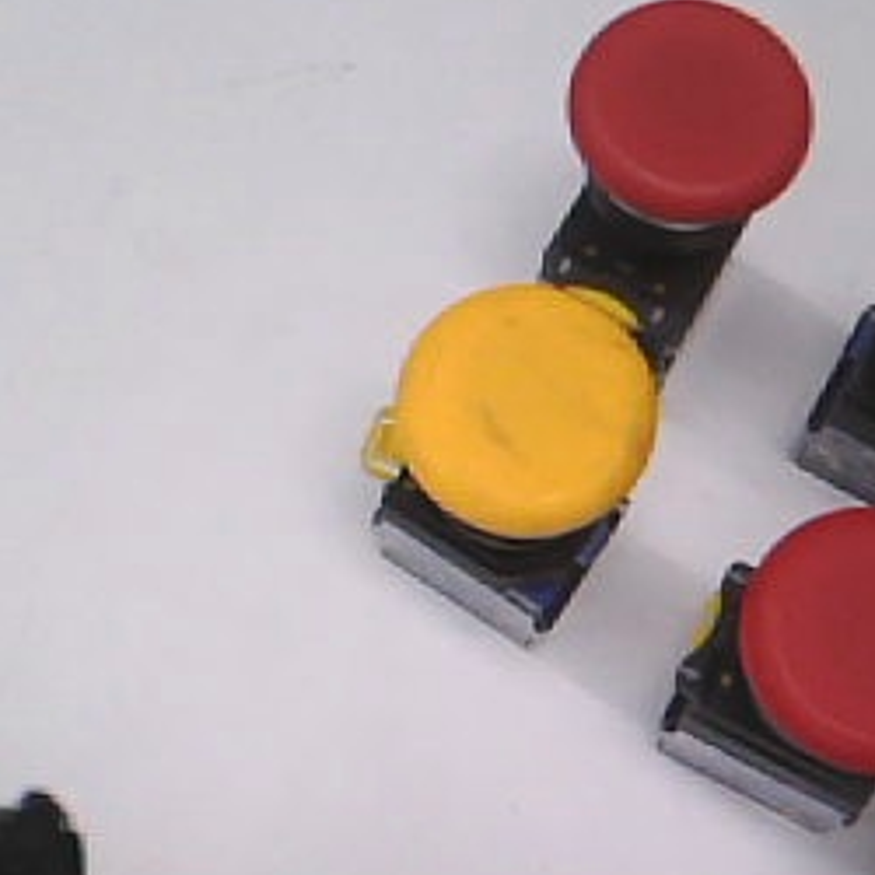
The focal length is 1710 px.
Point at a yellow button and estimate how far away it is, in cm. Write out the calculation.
Location: (526, 407)
Endpoints: (393, 411), (656, 411)
Size in pixels = 656 - 393 = 263 px
True size ~ 3.8 cm
Distance from the camera = focal length * true size / size in pixels = 1710 * 3.8 / 263 = 24.7 cm
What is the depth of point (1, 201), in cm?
33.0
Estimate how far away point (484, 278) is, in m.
0.334
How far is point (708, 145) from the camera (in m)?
0.264
